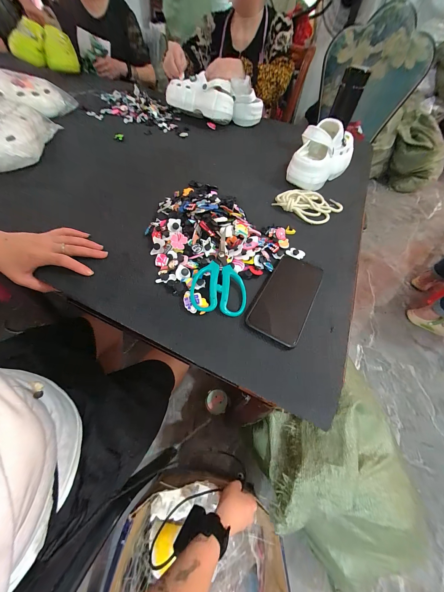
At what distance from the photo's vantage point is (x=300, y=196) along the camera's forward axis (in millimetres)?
500

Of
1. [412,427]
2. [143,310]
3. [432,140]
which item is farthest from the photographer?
[432,140]

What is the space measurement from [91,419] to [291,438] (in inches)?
17.13

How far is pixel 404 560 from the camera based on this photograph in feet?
1.638

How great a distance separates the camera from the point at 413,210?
2.015m

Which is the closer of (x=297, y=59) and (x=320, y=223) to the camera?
(x=320, y=223)

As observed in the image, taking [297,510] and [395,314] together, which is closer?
[297,510]

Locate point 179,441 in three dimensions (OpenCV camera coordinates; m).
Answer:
(-0.171, 0.579, 0.862)

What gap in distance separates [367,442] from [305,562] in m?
0.566

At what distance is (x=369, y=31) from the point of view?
996mm

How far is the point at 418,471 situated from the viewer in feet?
2.814

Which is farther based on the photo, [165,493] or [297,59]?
[297,59]

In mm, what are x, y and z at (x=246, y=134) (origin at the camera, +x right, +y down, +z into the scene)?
(97, -628, 840)

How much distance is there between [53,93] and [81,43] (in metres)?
0.850

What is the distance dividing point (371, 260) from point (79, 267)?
1753 mm

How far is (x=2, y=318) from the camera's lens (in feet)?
1.276

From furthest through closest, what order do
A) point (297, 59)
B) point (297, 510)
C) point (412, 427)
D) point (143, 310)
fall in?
1. point (297, 59)
2. point (412, 427)
3. point (297, 510)
4. point (143, 310)

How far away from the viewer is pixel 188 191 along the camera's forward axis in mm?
499

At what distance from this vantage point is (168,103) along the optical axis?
0.804m

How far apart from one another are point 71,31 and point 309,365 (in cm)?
199.5

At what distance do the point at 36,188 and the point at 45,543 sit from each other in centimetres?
65.1

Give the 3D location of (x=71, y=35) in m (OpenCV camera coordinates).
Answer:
(-0.815, -1.413, 1.173)

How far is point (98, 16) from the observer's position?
3.911ft
